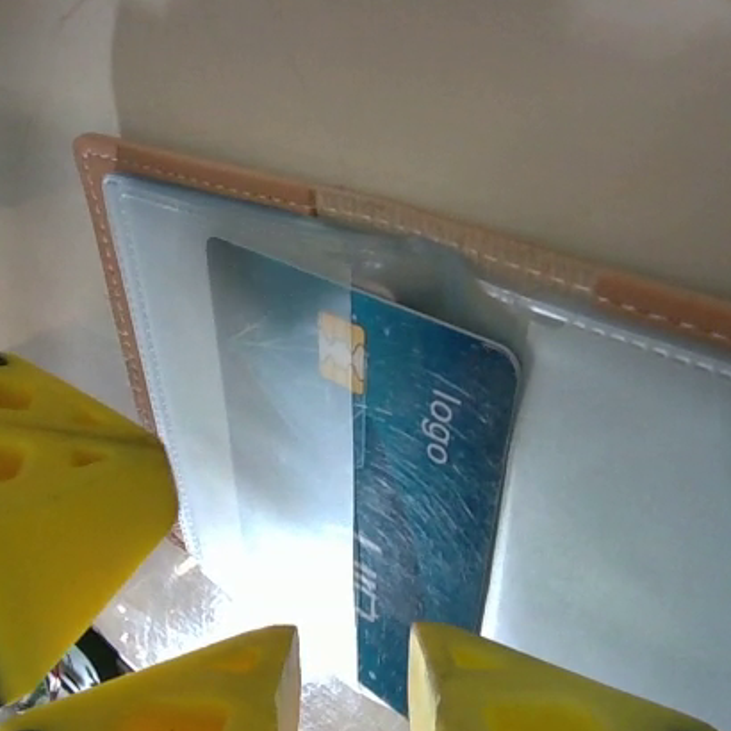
> If the hand keeps moving straight where it points, how far until the fingertips are level with the dark blue credit card in mm? Tell me briefly.
Something like 36 mm.
> how do i move the hand so it points straight at the dark blue credit card, left/right and up/down
In mm, please. Tell me briefly.
7 mm to the left and 31 mm up.
